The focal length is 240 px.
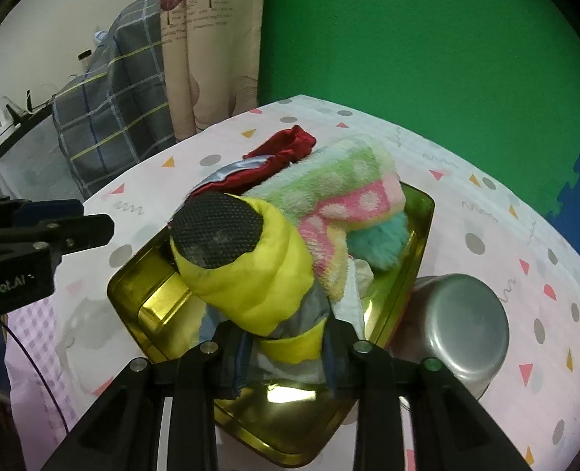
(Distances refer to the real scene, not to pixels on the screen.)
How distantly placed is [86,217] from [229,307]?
3.77 inches

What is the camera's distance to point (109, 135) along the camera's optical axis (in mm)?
494

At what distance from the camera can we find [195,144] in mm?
358

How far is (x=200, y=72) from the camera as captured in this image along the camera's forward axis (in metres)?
0.375

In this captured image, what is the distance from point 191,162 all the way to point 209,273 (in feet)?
0.939

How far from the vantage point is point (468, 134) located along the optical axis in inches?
12.34

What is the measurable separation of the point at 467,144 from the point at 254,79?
517 millimetres

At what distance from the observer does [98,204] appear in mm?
272

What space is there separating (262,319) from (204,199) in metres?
0.057

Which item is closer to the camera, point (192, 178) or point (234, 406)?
point (234, 406)

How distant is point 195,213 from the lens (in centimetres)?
9.5

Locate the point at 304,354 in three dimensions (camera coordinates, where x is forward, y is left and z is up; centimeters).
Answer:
(9.5, -0.7, -5.2)

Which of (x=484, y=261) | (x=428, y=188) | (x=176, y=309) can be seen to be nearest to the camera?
(x=176, y=309)

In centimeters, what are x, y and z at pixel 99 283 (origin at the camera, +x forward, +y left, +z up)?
(18.4, 19.6, -4.8)

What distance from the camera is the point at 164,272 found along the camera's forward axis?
0.184 meters

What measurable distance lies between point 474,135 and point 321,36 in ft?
1.275

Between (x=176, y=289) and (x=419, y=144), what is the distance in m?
0.431

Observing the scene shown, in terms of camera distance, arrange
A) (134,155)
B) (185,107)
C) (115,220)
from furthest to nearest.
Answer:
(134,155) → (185,107) → (115,220)

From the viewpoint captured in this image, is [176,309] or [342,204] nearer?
[342,204]

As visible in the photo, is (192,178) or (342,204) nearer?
(342,204)

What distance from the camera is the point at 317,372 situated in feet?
0.354

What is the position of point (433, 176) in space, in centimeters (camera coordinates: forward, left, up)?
(29.6, -21.0, 8.7)

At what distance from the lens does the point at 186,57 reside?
356mm
